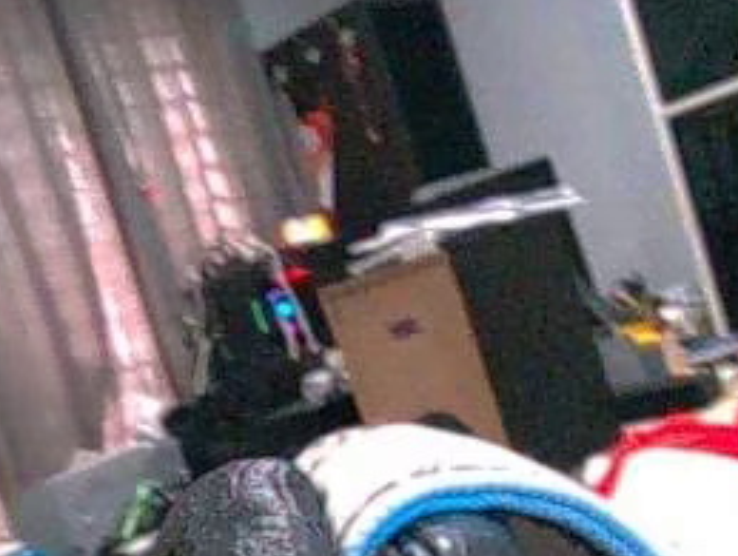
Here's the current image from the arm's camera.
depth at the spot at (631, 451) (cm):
90.5
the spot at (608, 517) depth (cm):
10.3
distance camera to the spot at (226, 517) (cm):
8.1
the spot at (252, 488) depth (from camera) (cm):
8.7
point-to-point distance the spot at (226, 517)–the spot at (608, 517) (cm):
3.9
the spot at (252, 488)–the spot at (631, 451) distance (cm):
85.4
